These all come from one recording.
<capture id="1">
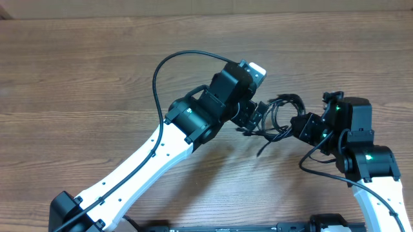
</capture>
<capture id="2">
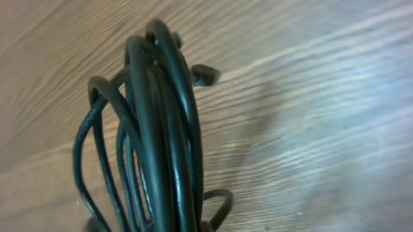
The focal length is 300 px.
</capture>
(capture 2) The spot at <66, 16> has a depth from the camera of 43.2 centimetres.
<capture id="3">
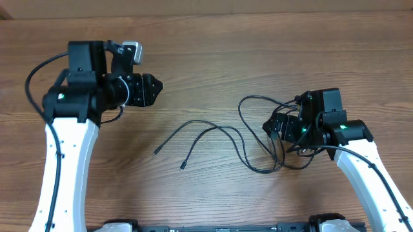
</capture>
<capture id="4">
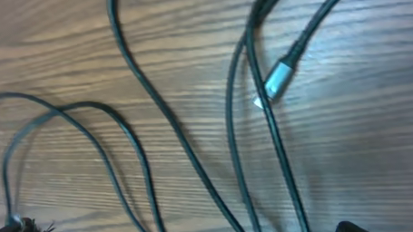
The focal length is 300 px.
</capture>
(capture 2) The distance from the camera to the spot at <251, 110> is 28.0 centimetres.
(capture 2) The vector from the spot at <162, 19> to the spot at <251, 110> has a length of 15.4 centimetres.
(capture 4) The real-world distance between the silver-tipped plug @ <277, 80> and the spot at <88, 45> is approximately 15.6 centimetres.
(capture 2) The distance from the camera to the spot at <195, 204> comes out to 7.8 centimetres.
